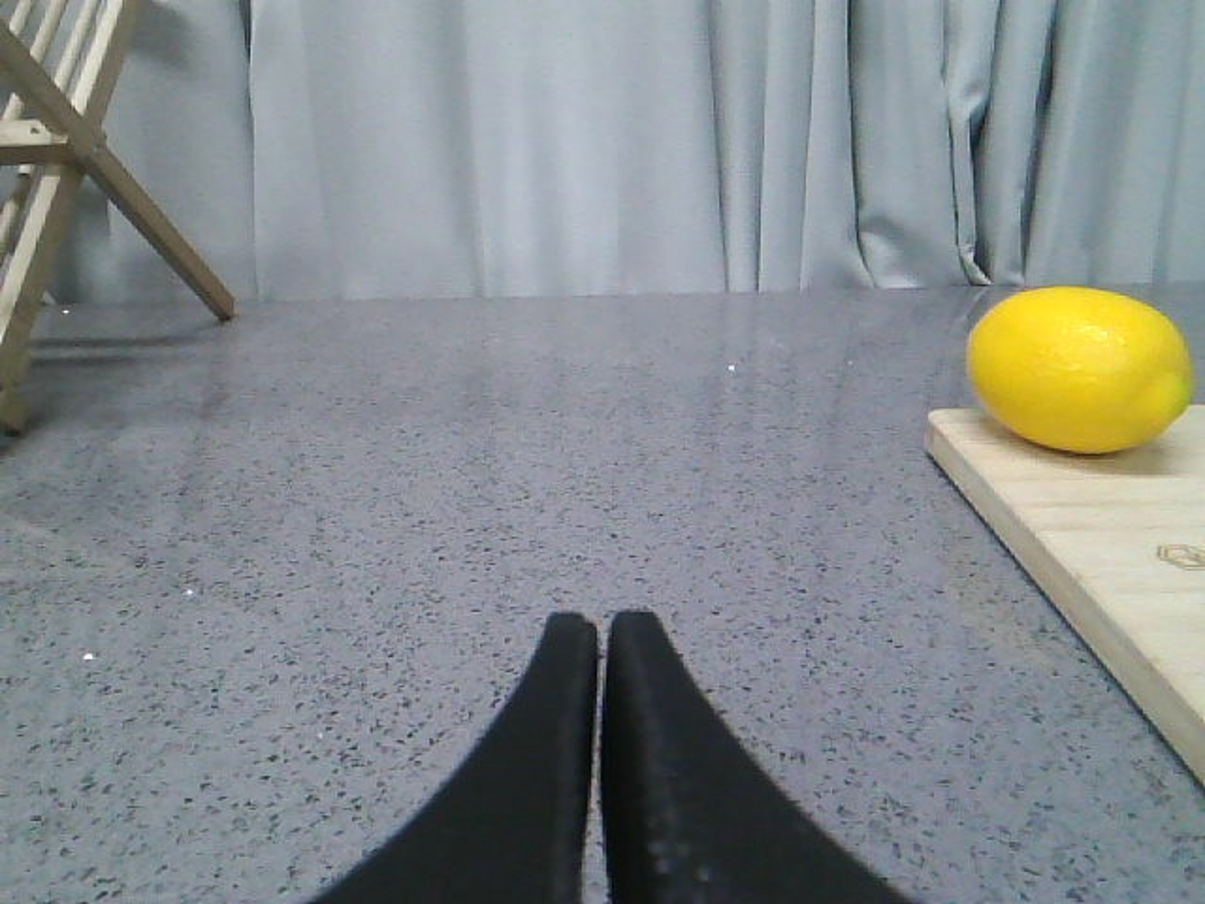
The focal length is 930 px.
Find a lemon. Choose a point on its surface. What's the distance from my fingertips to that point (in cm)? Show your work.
Where the fingertips would meet: pixel (600, 678), depth ≈ 11.6 cm
Lemon: pixel (1081, 368), depth ≈ 34.4 cm
Forward = object depth − fingertip depth = 34.4 − 11.6 = 22.8 cm
Right of the fingertips ≈ 17.6 cm
Down from the fingertips ≈ -5.0 cm
Total distance = √(forward² + right² + down²) = √(22.8² + 17.6² + (-5.0)²) = 29.2 cm
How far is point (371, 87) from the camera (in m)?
0.69
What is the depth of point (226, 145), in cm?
70.6
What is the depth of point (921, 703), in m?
0.26
